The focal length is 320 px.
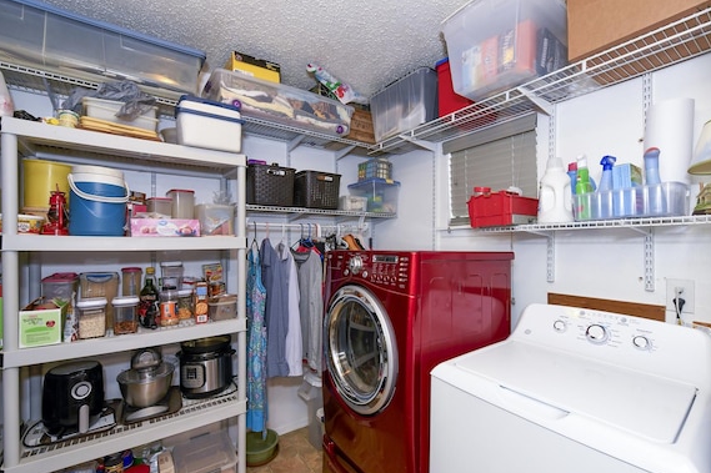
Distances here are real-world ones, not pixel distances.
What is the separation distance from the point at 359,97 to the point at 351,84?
0.12 metres

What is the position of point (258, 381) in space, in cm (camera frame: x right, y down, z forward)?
(-59, 89, 199)

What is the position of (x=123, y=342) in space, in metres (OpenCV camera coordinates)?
(-1.06, 0.49, 1.51)

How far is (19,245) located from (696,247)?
8.67 ft

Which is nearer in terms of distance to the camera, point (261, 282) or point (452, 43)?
point (452, 43)

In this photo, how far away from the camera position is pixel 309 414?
244 centimetres

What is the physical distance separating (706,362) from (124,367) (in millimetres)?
2688

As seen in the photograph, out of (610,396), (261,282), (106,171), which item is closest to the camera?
(610,396)

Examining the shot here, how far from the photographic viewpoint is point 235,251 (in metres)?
2.15

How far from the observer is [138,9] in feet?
5.27

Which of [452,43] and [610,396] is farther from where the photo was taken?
[452,43]

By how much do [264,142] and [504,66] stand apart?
1.69 meters

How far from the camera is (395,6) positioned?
4.98 ft

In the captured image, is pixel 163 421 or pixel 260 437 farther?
pixel 260 437

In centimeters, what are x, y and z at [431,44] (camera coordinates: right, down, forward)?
(43, -106, 180)

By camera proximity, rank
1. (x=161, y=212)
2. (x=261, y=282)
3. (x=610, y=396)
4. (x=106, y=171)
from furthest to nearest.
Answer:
(x=261, y=282), (x=161, y=212), (x=106, y=171), (x=610, y=396)

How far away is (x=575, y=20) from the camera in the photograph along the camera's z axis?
1213 millimetres

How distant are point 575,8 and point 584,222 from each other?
0.82m

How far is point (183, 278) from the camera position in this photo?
6.56 ft

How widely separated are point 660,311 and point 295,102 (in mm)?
2107

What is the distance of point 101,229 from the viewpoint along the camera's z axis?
1.49m

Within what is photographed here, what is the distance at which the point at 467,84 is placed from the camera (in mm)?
1539

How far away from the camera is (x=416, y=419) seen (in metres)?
1.24
